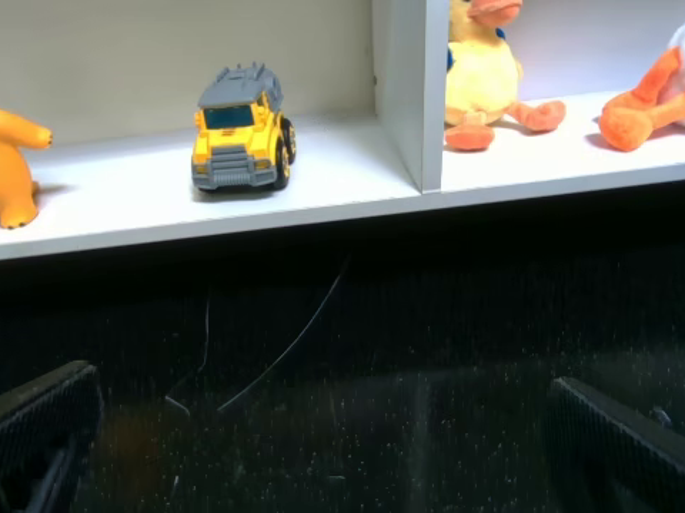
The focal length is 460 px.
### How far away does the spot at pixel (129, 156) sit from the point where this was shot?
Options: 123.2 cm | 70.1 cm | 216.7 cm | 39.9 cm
39.9 cm

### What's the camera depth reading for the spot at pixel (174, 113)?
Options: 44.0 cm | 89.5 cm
44.0 cm

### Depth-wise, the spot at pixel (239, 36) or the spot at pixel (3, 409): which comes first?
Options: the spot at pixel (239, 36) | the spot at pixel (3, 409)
the spot at pixel (3, 409)

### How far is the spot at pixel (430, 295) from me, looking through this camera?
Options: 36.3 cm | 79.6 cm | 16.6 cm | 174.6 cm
36.3 cm

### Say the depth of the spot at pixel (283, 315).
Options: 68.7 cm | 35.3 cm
35.3 cm

